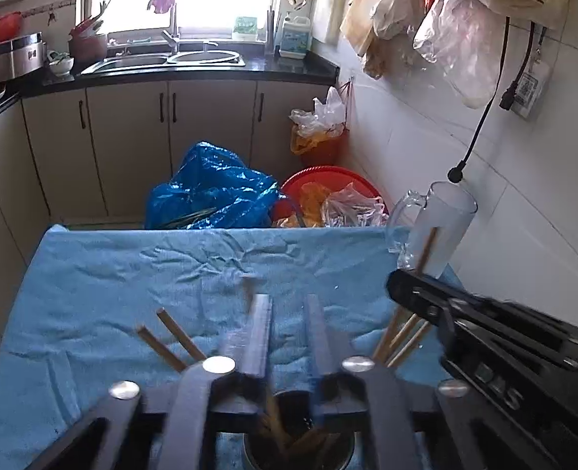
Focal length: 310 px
* **estimated depth of pixel (110, 366) (cm):** 28.9
* **pixel (74, 103) depth value (cm):** 100.1
* **straight-line distance pixel (241, 369) to pixel (291, 194) (cm):** 81.3
* **depth at pixel (302, 282) (cm):** 43.9
